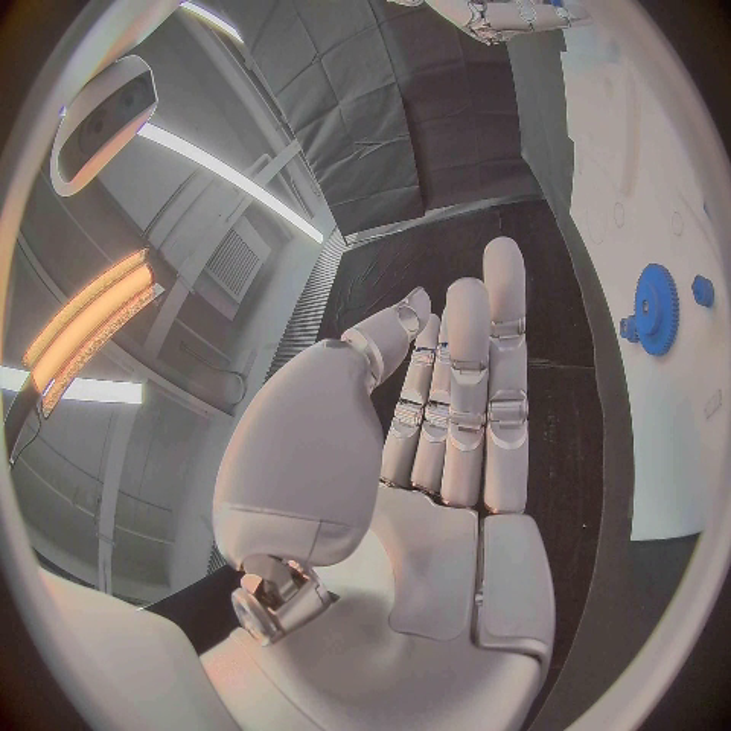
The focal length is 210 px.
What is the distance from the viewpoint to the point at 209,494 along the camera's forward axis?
1.25 meters

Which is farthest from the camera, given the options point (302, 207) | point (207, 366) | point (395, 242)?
point (302, 207)

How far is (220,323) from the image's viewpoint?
151.4 cm

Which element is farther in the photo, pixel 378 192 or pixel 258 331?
pixel 258 331

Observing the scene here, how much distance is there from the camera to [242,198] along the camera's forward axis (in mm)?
1429

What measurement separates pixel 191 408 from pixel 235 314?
30.22 inches

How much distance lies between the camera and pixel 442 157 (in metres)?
0.83

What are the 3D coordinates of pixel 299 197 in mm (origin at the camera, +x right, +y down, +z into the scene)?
(-877, -1719, 2176)

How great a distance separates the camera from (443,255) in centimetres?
93.5

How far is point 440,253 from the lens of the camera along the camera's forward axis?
948mm

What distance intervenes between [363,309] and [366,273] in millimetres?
242

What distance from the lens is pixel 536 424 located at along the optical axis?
54.5cm

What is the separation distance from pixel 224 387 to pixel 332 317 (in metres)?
1.14

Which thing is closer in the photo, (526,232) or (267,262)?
(526,232)

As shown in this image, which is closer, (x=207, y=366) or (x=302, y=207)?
(x=207, y=366)

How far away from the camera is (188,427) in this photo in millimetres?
1252

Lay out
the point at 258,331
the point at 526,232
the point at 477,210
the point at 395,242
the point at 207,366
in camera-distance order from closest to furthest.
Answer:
the point at 526,232 < the point at 477,210 < the point at 395,242 < the point at 207,366 < the point at 258,331

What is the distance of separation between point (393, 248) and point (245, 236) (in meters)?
1.47

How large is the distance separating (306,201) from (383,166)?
173.1cm

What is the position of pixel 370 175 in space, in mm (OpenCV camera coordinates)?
(11, -907, 1019)

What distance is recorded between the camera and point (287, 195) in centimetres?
204.5

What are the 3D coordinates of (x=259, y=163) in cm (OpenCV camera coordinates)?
(-119.6, -178.8, 164.8)

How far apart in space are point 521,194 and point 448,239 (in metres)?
0.50
